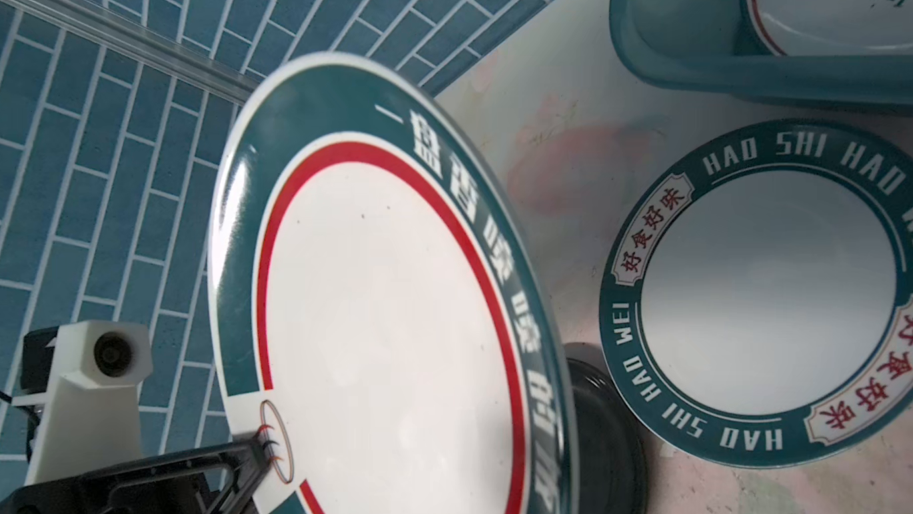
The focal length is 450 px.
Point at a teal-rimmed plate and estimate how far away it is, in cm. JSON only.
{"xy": [780, 290], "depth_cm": 25.3}
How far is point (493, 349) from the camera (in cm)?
10.0
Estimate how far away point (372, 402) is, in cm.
14.9
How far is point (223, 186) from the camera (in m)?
0.169
